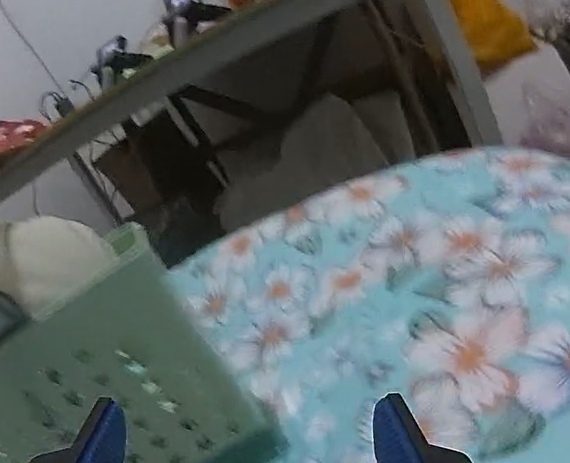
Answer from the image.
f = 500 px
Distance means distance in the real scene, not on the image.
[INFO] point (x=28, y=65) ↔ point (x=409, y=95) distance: 178 cm
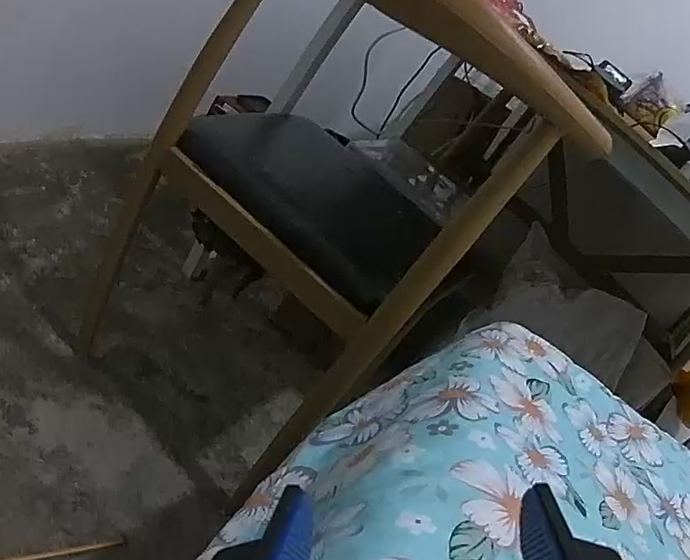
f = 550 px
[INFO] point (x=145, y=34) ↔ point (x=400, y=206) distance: 87 cm
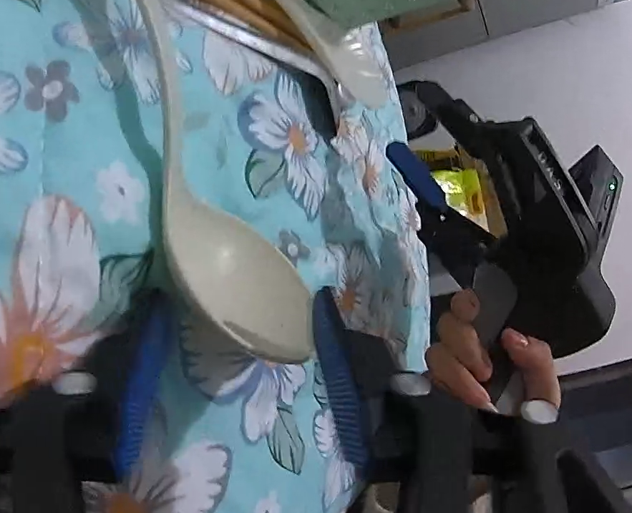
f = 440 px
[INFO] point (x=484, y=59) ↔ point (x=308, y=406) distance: 229 cm
